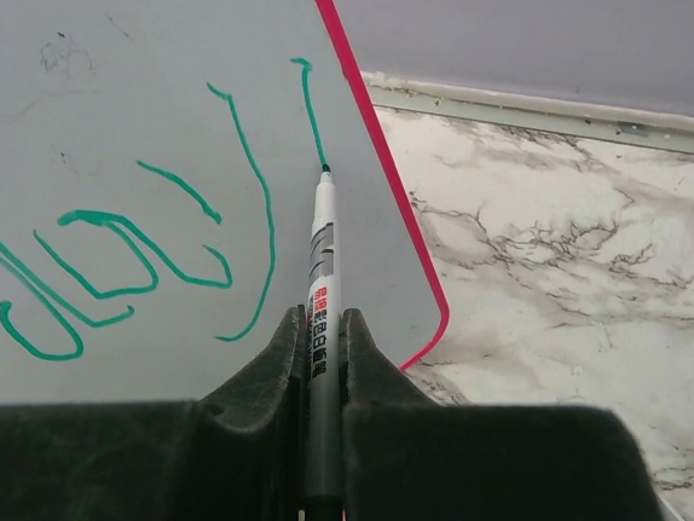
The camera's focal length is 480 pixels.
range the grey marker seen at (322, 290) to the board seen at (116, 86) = 87 mm.
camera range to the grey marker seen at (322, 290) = 145 mm.
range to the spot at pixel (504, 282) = 325 mm.
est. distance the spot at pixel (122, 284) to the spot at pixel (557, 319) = 260 mm.
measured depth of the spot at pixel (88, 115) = 143 mm.
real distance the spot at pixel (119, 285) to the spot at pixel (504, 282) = 244 mm.
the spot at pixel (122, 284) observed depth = 177 mm.
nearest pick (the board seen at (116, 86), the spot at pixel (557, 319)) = The board seen at (116, 86).
